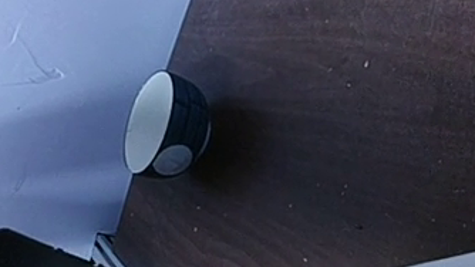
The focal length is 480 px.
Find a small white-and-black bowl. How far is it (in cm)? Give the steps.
Pixel: (167, 122)
Edge pixels: (163, 177), (174, 74)
Span in pixels = √((174 - 163)² + (177 - 74)²) = 104 px
Physical span ≈ 10.5 cm
Distance from the camera = focal length · physical span / span in pixels = 480 · 10.5 / 104 = 48.5 cm
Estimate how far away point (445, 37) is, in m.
0.30
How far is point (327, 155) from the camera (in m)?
0.37
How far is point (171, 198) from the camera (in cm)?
54.9
